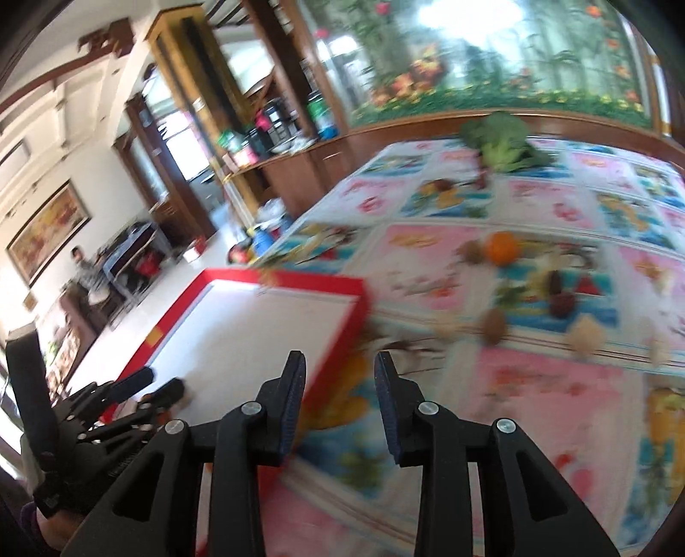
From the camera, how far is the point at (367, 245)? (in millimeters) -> 309 mm.
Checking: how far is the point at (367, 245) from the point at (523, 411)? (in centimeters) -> 24.1 cm.
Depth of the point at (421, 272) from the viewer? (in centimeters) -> 24.3 cm.
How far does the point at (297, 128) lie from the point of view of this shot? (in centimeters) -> 147.2 cm.
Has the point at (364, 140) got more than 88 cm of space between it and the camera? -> Yes.
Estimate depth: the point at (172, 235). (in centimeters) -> 351.4 cm.
